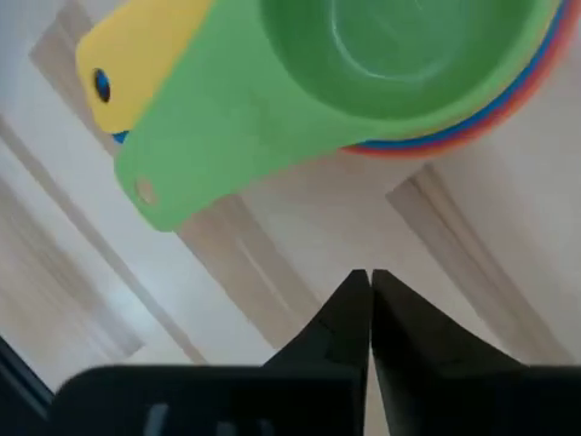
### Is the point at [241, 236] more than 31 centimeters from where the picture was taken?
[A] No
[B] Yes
[A]

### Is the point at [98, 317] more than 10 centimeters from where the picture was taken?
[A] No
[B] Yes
[B]

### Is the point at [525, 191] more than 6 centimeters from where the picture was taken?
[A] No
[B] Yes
[B]

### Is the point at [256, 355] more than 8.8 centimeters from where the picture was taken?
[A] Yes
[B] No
[A]

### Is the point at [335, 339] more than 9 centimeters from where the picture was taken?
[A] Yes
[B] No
[B]

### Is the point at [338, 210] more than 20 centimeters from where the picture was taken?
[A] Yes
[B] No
[B]

